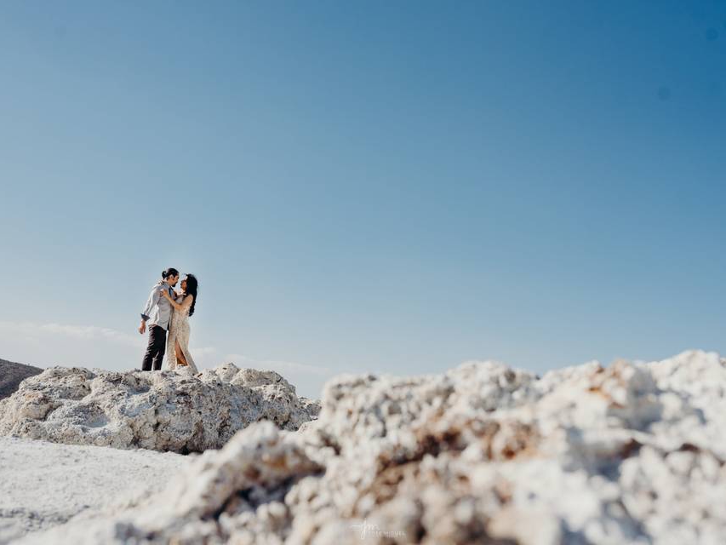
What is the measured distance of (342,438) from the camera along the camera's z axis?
7.44 ft

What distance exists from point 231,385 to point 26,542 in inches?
211

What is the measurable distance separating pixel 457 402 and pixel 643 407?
671mm

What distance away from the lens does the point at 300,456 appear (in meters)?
2.22

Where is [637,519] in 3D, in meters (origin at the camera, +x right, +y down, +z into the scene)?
(0.78, 0.70, 1.56)

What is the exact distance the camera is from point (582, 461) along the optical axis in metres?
1.74

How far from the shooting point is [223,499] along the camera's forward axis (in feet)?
6.87

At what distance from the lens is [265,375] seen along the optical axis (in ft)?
30.1

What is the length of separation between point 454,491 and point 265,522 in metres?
0.70

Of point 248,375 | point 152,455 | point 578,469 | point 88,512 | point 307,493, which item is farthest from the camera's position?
point 248,375

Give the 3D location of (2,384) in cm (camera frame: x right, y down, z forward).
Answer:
(-2519, 784, 3968)

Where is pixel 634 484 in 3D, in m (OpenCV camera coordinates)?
(0.82, 0.64, 1.66)

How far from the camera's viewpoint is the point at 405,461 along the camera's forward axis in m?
1.99

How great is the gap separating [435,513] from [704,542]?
0.72 m

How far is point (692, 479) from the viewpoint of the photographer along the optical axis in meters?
1.66

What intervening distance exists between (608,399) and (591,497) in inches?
20.4

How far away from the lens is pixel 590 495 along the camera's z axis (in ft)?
5.12

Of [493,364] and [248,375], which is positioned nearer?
[493,364]

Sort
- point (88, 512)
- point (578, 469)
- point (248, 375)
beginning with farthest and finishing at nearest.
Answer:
point (248, 375)
point (88, 512)
point (578, 469)

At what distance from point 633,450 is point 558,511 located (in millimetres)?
422

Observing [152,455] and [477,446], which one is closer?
[477,446]

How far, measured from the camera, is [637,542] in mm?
1472
